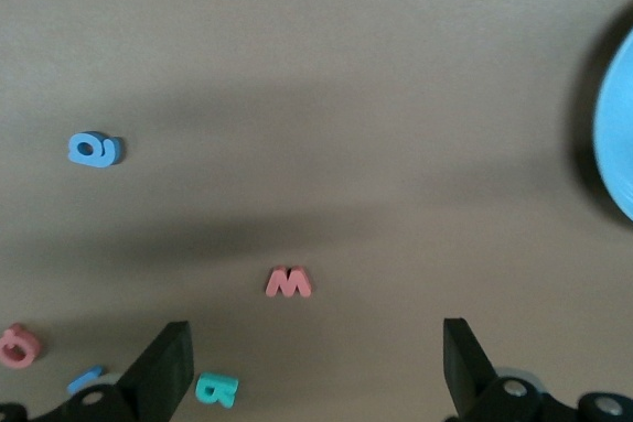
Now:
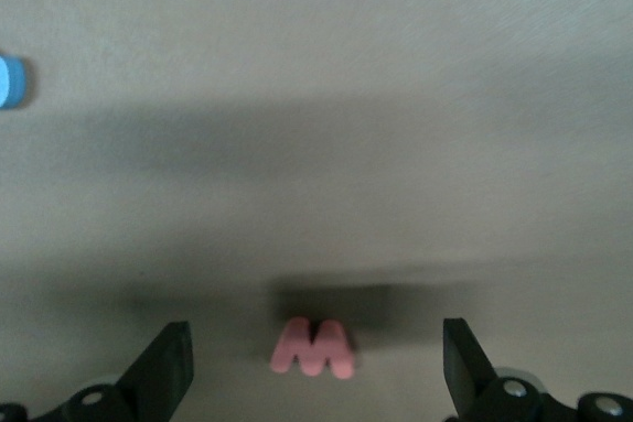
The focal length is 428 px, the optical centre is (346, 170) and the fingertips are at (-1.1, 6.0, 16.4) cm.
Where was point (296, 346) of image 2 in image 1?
[279, 281]
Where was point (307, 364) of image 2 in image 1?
[286, 291]
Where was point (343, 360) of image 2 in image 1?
[305, 287]
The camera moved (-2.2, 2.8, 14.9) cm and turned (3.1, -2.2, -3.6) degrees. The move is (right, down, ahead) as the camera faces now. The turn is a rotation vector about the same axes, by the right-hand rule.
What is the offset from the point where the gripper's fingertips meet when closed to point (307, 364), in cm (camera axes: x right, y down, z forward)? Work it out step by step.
Same point in image 1: (286, 291)
Lens distortion: small
With the camera's turn undone = (286, 291) rotated by (-3.1, 2.2, 3.6) degrees = (294, 312)
Shift in y = 312 - 364 = -52 px
Pixels from centre = 312 - 170 = 142 px
Depth = (focal length · move down - pixels from centre · move ahead) / shift = (428 · 2.8 - 142 · 14.9) / (-52) = (1198.4 - 2115.8) / (-52) = -917.4 / (-52) = 17.6 cm
Right of the camera = (x - centre x) · depth / focal length = (307 - 346) · 17.6 / 428 = -1.6 cm
Down from the camera = (y - centre y) · depth / focal length = (364 - 170) · 17.6 / 428 = 8.0 cm
From the fingertips = (right, down, depth) - fingertips = (-1.6, 8.0, 17.6) - (-1.1, 6.0, 16.4) = (-0.5, 2.0, 1.2) cm
Between the fingers? no
